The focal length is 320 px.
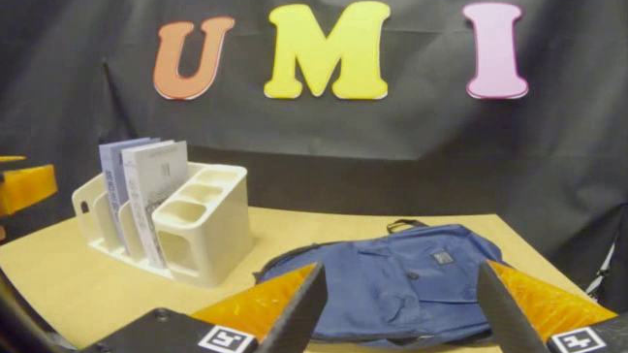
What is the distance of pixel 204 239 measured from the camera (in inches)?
18.22

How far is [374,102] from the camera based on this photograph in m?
0.80

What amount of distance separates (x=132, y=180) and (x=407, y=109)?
0.66 meters

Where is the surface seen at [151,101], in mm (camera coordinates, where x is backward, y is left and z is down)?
(-1007, 601, -277)

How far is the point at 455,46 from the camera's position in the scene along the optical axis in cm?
69.2

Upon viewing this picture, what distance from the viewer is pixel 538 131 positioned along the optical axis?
2.242 ft

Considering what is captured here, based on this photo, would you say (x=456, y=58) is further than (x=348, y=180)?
No

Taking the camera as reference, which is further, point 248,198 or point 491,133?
point 248,198

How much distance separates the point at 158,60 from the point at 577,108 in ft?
4.44

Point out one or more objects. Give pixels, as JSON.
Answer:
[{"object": "blue schoolbag", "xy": [392, 280]}]

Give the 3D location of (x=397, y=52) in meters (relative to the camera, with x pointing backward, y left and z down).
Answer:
(-0.756, -0.208, -0.368)

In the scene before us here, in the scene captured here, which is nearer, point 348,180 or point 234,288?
point 234,288

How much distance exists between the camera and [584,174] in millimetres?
643

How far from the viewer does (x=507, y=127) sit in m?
0.70

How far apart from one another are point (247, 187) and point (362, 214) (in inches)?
14.06

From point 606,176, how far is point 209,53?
1271mm

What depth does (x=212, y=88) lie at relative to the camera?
932 mm

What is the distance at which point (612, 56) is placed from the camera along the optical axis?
52.0cm
